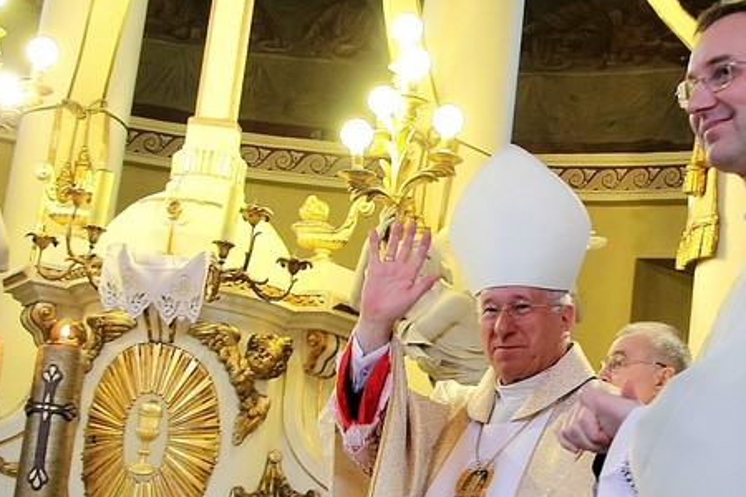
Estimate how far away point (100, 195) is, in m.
6.746
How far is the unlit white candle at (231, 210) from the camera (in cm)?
598.0
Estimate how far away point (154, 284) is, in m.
5.297
